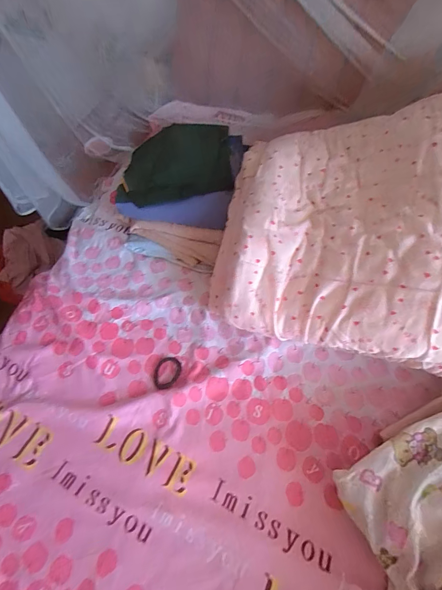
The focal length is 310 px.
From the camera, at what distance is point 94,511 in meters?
0.518

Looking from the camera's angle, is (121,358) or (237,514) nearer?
(237,514)

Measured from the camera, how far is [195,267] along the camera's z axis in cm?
73.5

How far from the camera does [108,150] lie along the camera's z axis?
98.0 cm

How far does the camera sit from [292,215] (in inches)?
22.87

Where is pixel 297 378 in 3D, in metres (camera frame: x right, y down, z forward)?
(0.148, 0.162, 0.625)

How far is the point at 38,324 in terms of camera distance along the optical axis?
2.251 ft

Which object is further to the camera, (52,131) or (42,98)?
(52,131)

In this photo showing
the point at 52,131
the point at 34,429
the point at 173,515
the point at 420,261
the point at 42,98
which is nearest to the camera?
the point at 420,261

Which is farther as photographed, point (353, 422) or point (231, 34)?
point (231, 34)

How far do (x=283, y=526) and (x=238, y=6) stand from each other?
3.619 ft

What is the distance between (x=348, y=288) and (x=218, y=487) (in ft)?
1.290

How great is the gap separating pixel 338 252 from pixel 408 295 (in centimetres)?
12.3

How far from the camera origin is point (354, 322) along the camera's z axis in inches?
19.05

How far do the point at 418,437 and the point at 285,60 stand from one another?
104.7 cm

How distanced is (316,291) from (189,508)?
414 millimetres

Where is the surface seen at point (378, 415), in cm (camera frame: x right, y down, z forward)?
(28.7, 22.0, 59.5)

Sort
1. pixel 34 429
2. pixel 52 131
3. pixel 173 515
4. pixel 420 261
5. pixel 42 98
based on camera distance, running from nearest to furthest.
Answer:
pixel 420 261 < pixel 173 515 < pixel 34 429 < pixel 42 98 < pixel 52 131

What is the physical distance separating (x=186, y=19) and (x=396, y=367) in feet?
3.275

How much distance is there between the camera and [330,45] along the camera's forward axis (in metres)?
0.895

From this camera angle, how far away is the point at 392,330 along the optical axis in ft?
1.508

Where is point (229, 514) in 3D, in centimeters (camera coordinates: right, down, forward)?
(1.3, 35.7, 51.8)

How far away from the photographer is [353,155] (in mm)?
586
